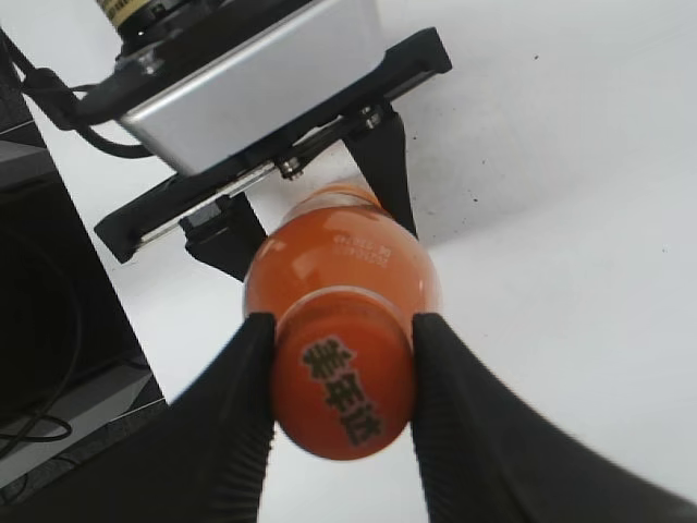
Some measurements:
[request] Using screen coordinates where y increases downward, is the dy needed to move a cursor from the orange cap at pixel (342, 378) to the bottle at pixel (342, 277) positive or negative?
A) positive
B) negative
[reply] B
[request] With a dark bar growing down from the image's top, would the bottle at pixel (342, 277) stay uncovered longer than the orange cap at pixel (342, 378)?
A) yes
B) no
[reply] B
